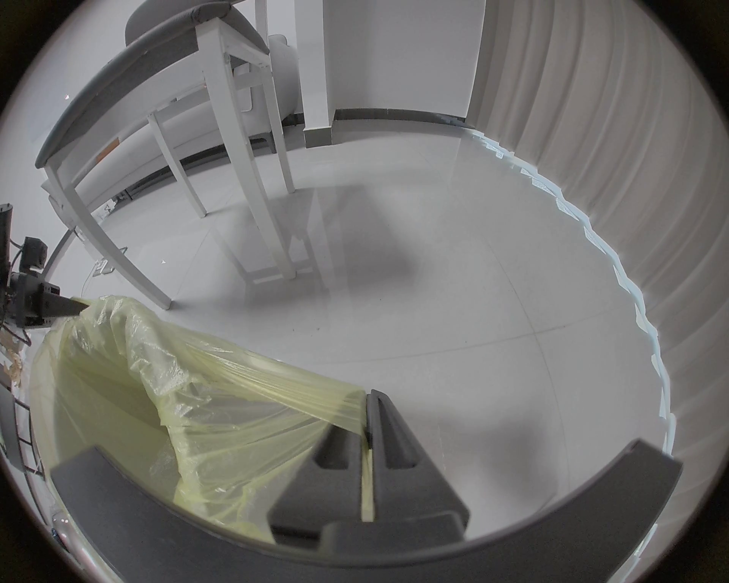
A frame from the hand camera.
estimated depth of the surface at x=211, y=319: 34.1 cm
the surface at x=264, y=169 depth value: 73.0 cm
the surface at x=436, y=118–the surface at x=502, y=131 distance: 61.2 cm
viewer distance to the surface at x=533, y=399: 25.2 cm
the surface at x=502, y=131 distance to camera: 90.7 cm
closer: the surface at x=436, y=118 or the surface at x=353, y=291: the surface at x=353, y=291
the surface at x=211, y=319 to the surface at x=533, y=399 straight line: 63.2 cm
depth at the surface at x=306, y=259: 42.3 cm
